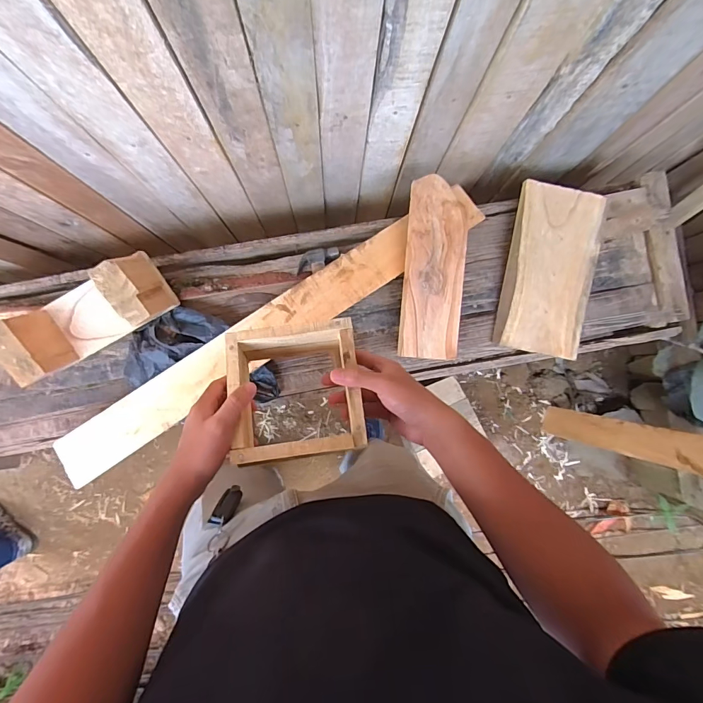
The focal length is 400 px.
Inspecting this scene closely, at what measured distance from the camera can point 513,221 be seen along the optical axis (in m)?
0.831

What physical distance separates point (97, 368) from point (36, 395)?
130 mm

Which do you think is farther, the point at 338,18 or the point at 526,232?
the point at 526,232

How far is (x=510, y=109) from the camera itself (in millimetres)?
680

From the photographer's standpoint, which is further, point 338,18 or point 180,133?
point 180,133

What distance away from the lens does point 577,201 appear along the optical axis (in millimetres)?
795

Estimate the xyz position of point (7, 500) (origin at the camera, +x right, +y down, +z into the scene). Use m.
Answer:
(-1.192, 0.516, 1.381)

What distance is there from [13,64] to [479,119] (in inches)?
25.76

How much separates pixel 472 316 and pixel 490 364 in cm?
10.8

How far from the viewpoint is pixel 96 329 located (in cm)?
78.2

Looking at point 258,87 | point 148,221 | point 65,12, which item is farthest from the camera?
point 148,221

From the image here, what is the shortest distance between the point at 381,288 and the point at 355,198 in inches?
10.01

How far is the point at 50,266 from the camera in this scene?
0.933 m

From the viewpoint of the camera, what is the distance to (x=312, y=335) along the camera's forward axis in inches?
18.98

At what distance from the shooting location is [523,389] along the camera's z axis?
4.558 ft

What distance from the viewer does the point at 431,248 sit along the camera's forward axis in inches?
30.62

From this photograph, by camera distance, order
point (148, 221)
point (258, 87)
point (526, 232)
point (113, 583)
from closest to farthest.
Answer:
point (113, 583)
point (258, 87)
point (526, 232)
point (148, 221)

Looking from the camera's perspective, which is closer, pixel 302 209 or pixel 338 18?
pixel 338 18

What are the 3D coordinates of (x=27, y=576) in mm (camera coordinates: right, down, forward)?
(-1153, 803, 1421)

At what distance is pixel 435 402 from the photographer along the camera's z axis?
0.439 metres

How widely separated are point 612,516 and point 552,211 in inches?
45.03

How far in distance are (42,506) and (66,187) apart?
1.260 meters

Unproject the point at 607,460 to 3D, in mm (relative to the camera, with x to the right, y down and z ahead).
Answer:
(876, 375, 1367)
